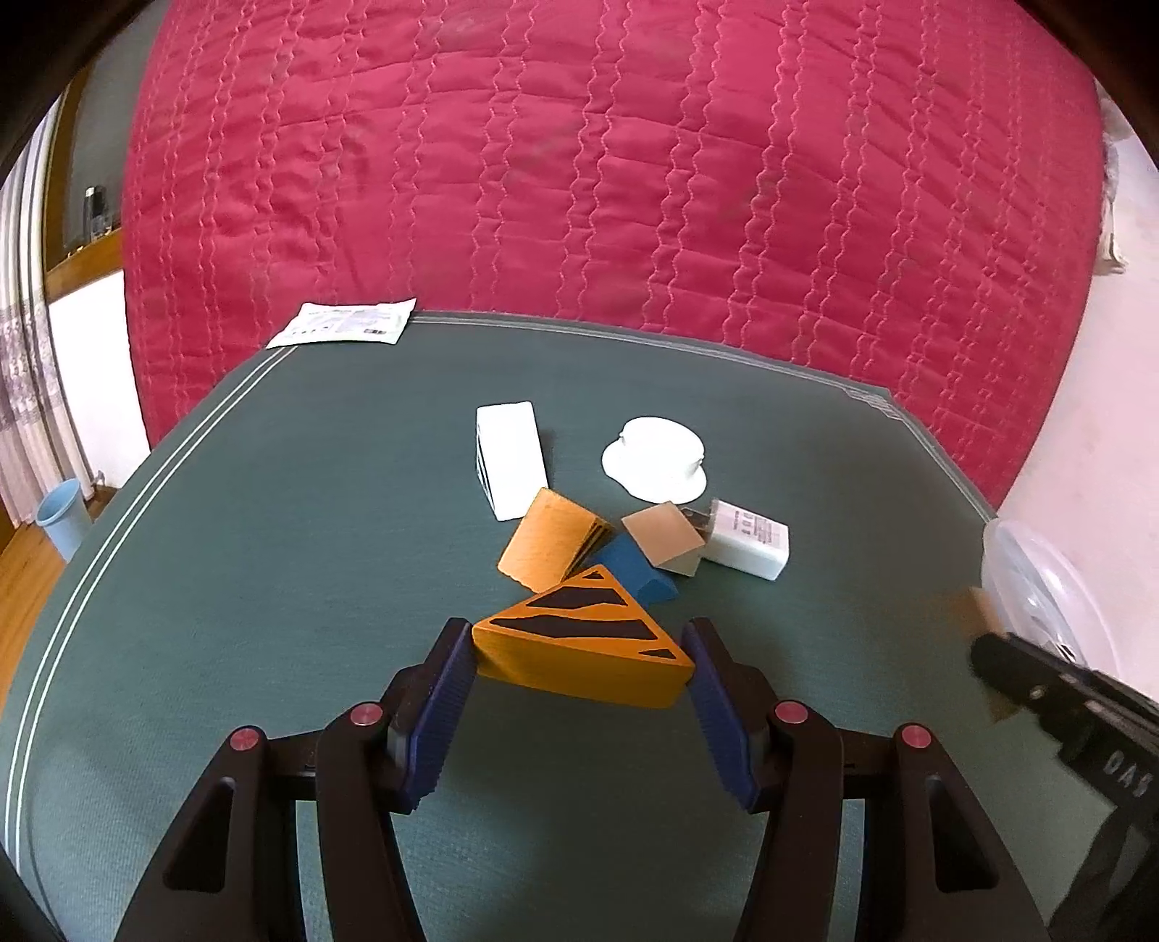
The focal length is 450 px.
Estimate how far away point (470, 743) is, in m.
0.14
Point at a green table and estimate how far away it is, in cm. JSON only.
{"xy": [290, 551], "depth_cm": 18.6}
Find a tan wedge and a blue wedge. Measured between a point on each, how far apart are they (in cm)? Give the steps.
Tan wedge: pixel (663, 540), depth ≈ 19.6 cm
Blue wedge: pixel (638, 573), depth ≈ 19.1 cm
Difference in the image plane ≈ 1.8 cm
Depth difference = 19.6 − 19.1 = 0.5 cm
Total distance = √(difference in the image plane² + depth difference²) = √(1.8² + 0.5²) = 1.9 cm
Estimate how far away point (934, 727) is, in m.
0.15
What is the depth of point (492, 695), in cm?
15.5
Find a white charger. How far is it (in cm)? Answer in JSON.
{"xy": [750, 540], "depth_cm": 21.0}
